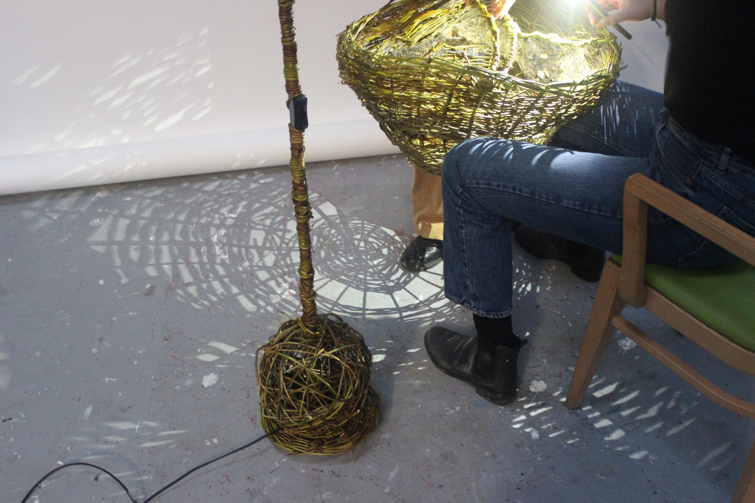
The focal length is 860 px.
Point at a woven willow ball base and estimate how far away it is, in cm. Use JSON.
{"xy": [317, 387], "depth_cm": 201.6}
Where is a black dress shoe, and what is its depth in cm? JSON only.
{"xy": [476, 363], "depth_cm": 226.0}
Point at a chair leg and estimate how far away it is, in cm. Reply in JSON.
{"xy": [596, 333], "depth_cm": 210.3}
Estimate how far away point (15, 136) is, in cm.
309.9
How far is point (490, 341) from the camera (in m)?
2.243
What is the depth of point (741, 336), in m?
1.743
